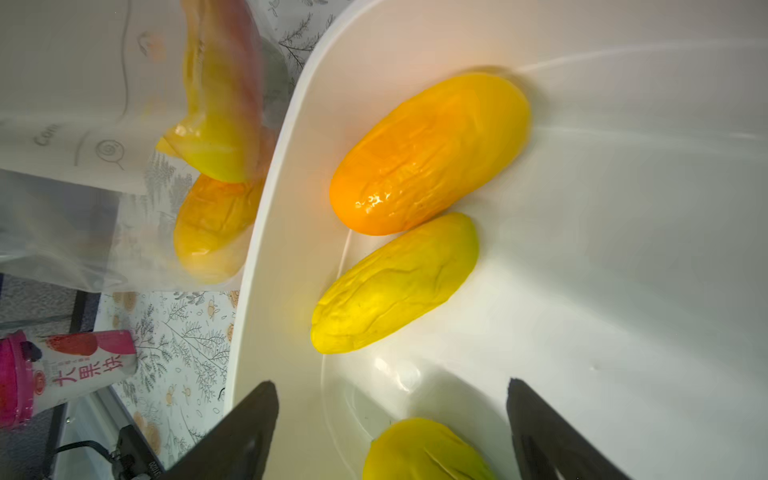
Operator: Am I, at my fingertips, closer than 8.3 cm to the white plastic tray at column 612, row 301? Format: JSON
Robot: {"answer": false}
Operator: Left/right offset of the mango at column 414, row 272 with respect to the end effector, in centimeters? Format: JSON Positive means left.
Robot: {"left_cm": -1.4}
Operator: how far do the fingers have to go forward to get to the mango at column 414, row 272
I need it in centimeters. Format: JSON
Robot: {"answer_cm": 6.3}
